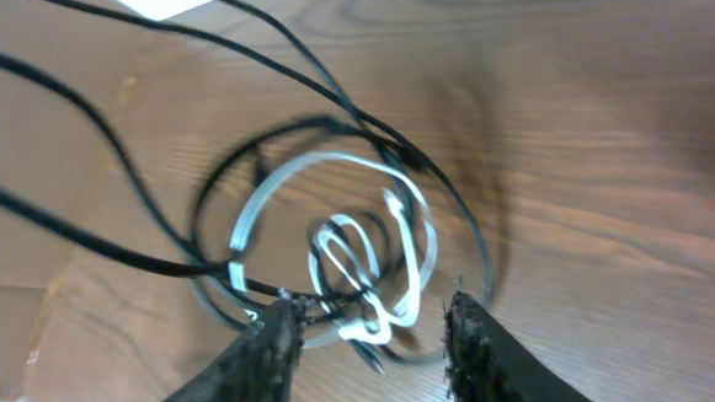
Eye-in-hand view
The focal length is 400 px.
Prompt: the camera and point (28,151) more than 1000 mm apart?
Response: nope

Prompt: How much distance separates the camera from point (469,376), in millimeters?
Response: roughly 79 mm

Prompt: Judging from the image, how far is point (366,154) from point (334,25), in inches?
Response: roughly 7.6 in

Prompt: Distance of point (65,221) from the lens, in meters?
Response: roughly 0.817 m

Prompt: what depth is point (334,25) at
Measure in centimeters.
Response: roughly 48.7 cm

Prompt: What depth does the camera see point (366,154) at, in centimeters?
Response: roughly 40.2 cm

